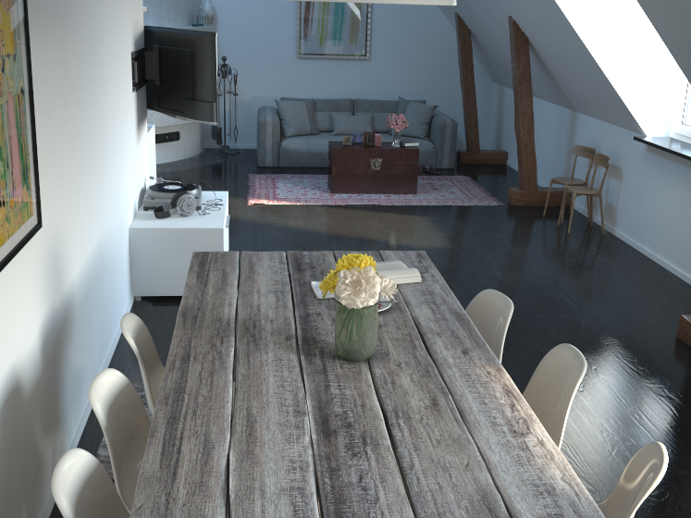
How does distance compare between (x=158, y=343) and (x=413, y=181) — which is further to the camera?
(x=413, y=181)

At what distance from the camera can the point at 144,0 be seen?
30.5 feet

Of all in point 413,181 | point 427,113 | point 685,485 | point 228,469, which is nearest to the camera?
point 228,469

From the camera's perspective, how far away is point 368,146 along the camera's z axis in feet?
28.4

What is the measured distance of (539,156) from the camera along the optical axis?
937 cm

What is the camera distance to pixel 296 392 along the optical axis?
2.55 meters

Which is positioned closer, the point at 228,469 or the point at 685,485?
the point at 228,469

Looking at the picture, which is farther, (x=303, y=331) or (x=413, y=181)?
(x=413, y=181)

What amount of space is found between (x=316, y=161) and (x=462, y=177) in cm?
175

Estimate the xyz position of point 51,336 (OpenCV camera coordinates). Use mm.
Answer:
(-1166, 306, 3255)

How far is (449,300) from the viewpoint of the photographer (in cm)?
339

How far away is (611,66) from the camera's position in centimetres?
660

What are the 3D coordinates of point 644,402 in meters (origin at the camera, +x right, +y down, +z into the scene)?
(1.55, 0.75, 4.28)

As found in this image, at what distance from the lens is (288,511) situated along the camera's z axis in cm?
196

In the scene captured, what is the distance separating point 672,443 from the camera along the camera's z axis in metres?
3.89

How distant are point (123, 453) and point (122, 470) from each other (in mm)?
56

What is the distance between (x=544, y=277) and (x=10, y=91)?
4.48 m

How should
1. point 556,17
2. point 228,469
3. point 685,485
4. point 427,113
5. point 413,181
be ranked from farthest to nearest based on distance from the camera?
point 427,113 → point 413,181 → point 556,17 → point 685,485 → point 228,469

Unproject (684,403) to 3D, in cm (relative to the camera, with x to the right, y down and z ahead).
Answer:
(177, 75, 429)

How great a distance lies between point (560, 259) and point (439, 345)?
3.98 meters

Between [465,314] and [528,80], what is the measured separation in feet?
17.5

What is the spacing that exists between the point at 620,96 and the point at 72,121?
4677 mm

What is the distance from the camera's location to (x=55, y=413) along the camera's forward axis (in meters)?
3.32
